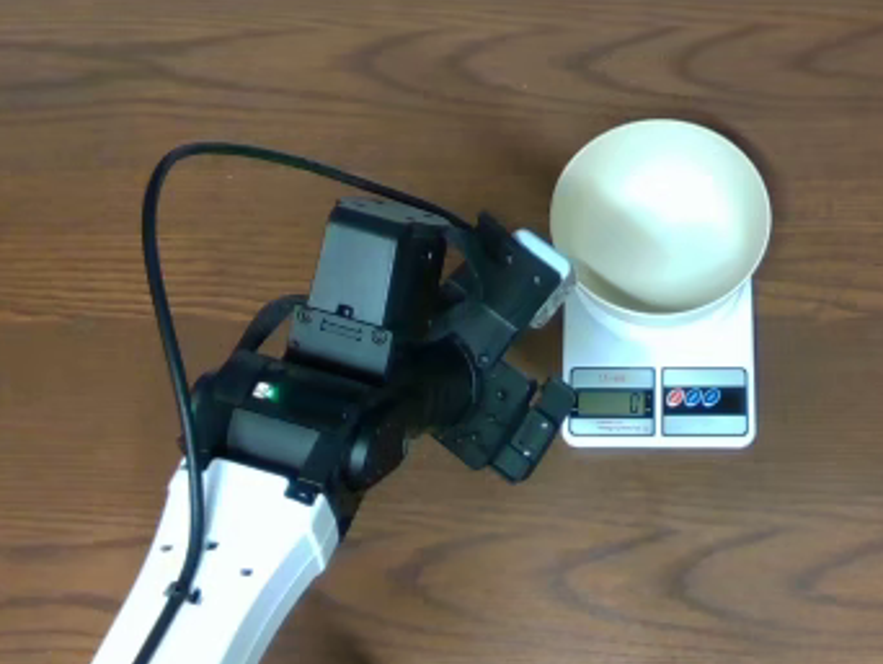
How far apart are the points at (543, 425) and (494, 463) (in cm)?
4.1
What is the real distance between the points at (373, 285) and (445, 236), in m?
0.051
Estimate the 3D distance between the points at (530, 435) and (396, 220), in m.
0.182
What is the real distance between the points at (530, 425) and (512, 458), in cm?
2.4
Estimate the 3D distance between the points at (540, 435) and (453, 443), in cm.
5.1
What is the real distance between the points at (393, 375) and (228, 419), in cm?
10.4
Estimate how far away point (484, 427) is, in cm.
67.1
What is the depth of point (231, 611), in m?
0.460
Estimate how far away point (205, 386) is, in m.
0.525
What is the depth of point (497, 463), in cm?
69.4
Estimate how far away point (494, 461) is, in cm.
69.5
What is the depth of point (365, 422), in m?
0.520
